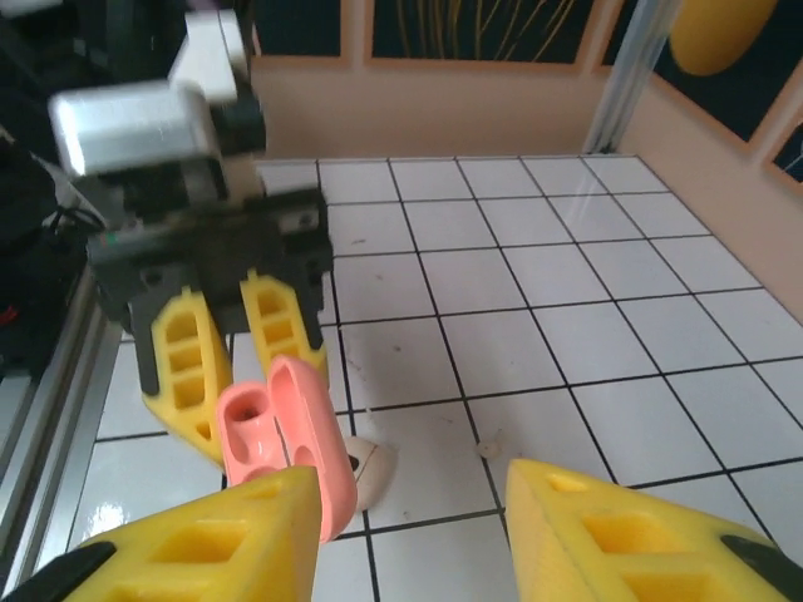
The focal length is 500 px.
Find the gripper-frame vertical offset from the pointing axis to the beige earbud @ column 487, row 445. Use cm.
For the arm to point straight at the beige earbud @ column 487, row 445, its up/down shift in the tool frame is 20.7 cm down.
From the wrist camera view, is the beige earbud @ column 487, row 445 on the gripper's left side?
No.
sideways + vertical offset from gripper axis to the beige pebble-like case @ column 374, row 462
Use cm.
Move the gripper 2.3 cm left and 19.9 cm down.
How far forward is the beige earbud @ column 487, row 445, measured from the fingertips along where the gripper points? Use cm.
Approx. 24.0 cm.
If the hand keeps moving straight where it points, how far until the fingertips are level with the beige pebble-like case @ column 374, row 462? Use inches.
Something like 8.4 in.
